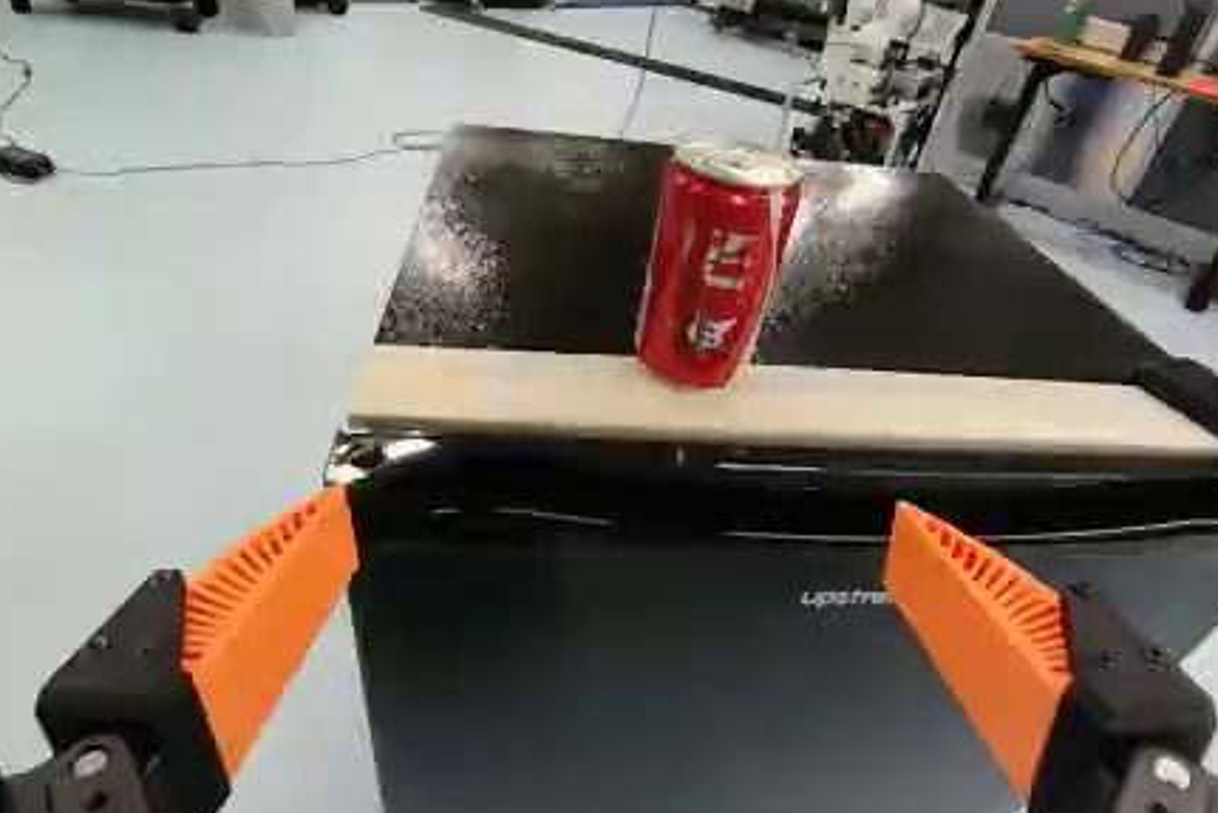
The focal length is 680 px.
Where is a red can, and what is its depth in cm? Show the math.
Pixel: (729, 202)
Edges: (651, 253), (771, 277)
Size in the image = sqrt((771 - 651)^2 + (277 - 253)^2) = 122 px
True size: about 5.4 cm
Depth = focal length * true size / size in the image = 680 * 5.4 / 122 = 30.1 cm
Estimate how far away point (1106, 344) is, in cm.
42.4
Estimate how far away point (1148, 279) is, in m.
2.748
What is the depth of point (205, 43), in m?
3.490
